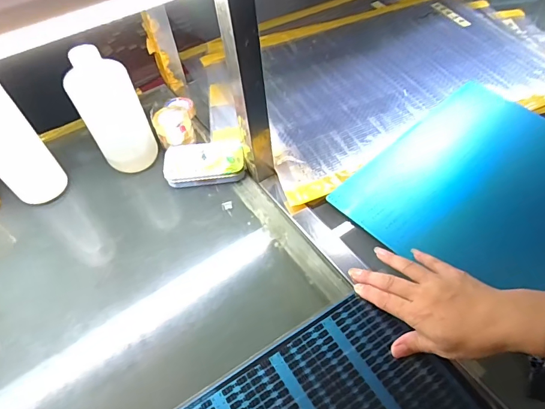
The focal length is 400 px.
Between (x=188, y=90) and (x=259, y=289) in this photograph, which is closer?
(x=259, y=289)

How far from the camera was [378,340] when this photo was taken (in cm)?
40.8

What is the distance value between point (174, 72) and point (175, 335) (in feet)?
1.452

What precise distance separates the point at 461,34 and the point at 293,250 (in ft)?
1.764

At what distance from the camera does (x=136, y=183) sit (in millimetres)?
580

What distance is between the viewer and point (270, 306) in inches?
17.62

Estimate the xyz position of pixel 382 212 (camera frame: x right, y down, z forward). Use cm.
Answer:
(14.5, 1.1, 51.0)

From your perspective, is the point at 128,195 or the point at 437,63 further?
the point at 437,63

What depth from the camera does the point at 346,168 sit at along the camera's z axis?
553 mm

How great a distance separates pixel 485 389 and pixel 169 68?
0.634 m

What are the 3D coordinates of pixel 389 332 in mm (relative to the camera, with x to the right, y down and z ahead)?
(126, 138, 412)

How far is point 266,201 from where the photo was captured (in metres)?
0.541

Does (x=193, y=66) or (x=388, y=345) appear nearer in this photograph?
(x=388, y=345)

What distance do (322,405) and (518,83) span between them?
0.589 meters

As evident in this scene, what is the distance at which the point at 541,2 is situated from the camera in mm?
859

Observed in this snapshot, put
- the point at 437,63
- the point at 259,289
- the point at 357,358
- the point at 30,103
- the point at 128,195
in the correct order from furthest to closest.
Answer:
the point at 437,63
the point at 128,195
the point at 30,103
the point at 259,289
the point at 357,358

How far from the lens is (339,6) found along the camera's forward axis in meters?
0.859

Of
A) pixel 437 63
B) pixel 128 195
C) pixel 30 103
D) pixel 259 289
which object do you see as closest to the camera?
pixel 259 289

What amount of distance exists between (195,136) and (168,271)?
229 millimetres

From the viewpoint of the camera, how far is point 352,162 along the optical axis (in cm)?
55.7

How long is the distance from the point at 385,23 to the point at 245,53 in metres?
0.486

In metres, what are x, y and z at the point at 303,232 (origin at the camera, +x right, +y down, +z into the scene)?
(0.040, 0.037, 0.503)

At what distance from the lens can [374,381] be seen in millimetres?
382
